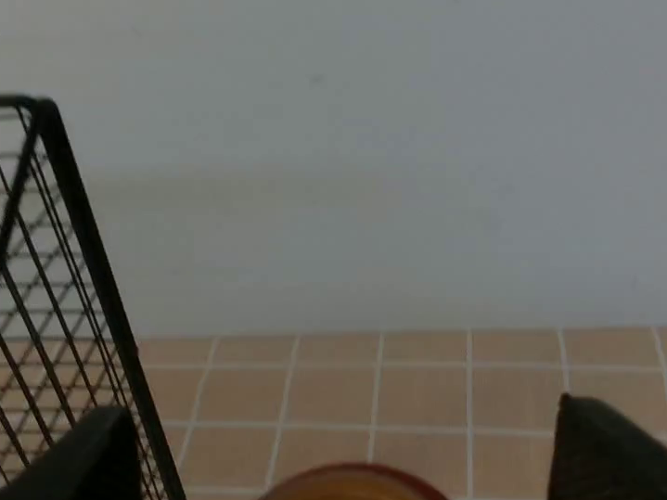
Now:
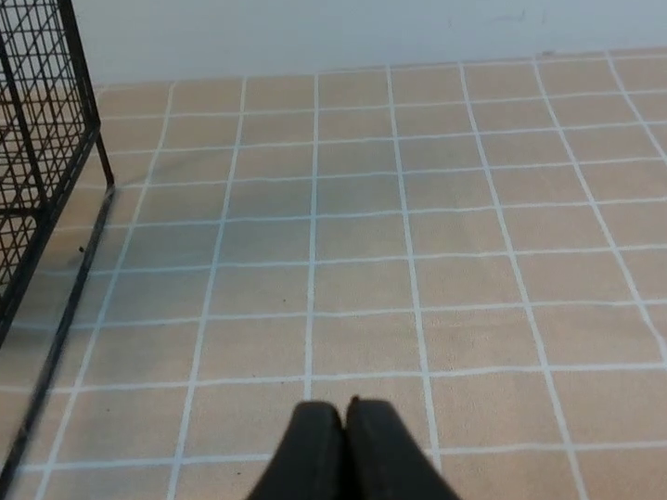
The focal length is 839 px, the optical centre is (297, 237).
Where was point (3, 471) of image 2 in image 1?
out of view
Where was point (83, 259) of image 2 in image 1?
out of view
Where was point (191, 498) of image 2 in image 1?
out of view
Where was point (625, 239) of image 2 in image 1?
out of view
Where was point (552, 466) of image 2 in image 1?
out of view
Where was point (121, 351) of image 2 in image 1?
out of view
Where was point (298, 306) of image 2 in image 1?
out of view
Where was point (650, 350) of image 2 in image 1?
out of view
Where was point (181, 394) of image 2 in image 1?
out of view
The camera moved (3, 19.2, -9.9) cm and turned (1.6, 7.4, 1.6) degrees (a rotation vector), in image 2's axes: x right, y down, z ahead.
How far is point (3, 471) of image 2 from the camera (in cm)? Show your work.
Same point in image 1: out of view, so can't triangulate
Depth by eye ≈ 33.1 cm
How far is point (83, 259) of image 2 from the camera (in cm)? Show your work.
Same point in image 1: out of view, so can't triangulate
Depth by eye ≈ 44.5 cm
